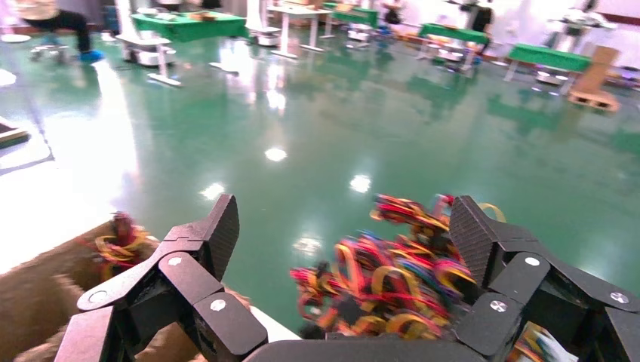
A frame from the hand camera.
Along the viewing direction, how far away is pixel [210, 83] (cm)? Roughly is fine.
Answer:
about 353 cm
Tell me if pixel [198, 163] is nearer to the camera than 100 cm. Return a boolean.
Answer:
false
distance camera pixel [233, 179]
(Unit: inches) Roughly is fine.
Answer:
about 84 in
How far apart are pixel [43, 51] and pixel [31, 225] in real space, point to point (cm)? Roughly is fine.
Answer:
about 423 cm
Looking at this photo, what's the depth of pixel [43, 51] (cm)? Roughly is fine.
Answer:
about 378 cm
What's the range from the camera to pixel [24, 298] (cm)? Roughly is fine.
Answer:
about 39 cm
